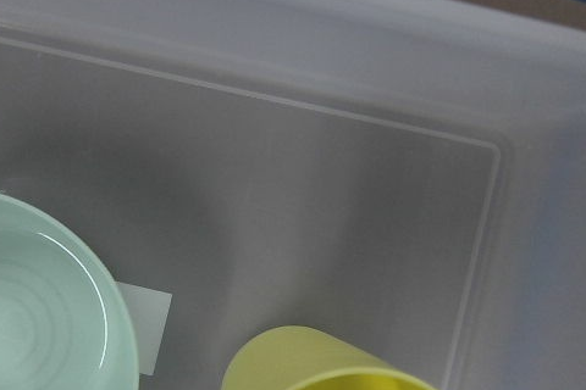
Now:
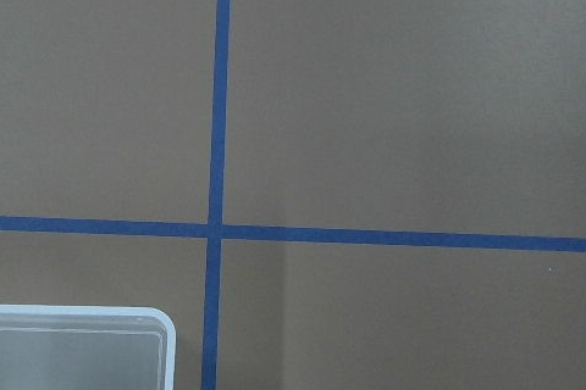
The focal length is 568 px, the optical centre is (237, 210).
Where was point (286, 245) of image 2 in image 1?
out of view
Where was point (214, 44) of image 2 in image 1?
out of view
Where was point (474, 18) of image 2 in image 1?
out of view
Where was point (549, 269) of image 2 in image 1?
out of view
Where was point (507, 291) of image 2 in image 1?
out of view
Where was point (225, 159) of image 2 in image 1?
out of view
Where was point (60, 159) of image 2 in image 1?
out of view
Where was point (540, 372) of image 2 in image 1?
out of view
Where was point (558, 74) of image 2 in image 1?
out of view
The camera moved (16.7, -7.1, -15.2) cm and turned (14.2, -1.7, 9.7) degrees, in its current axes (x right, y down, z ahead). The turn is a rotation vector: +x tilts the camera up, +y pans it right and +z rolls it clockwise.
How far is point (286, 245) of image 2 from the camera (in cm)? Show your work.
Same point in image 1: out of view, so can't triangulate
Depth by eye ≈ 40.3 cm
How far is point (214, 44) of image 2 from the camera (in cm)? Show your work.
Same point in image 1: out of view, so can't triangulate
Depth by eye ≈ 42.7 cm
